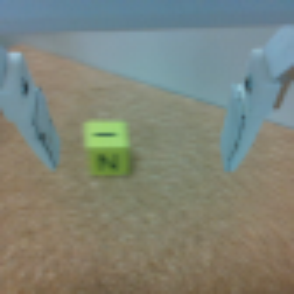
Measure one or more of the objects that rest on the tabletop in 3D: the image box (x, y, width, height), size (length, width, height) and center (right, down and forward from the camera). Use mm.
- yellow-green letter cube: [84, 122, 46, 53], [38, 31, 35], [-35, 3, 326] mm

